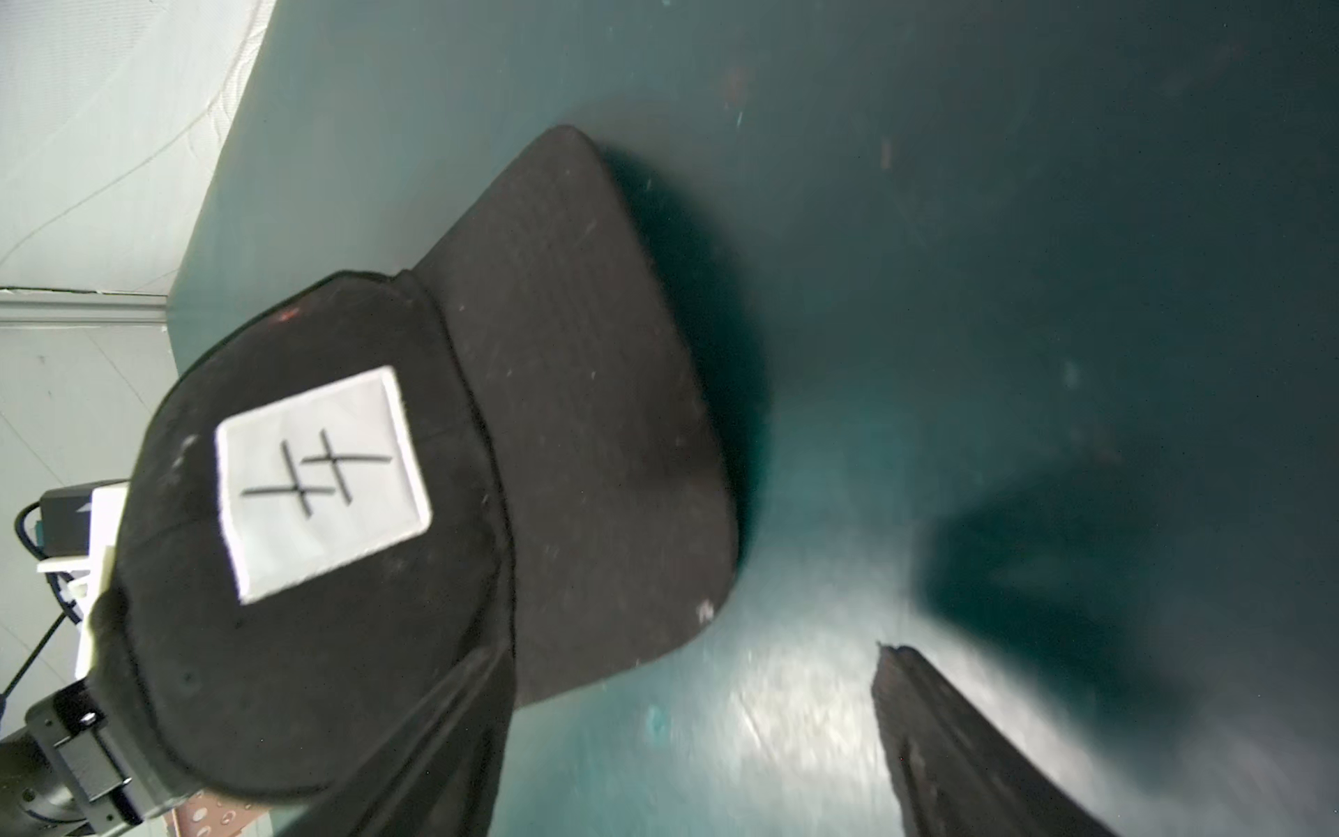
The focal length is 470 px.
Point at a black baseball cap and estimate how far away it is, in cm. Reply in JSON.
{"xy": [429, 472], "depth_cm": 14.7}
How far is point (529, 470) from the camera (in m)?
0.146
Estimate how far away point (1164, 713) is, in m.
0.084
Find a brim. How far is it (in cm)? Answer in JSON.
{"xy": [541, 283], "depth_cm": 13.7}
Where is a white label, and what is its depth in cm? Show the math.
Location: (323, 495)
Opposite edges: (288, 397), (343, 565)
Span in the image = √((343 - 288)² + (565 - 397)²) = 177 px
Actual span ≈ 5.0 cm
Distance = focal length × actual span / span in the image = 470 × 5.0 / 177 = 13.3 cm
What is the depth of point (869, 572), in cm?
11.2
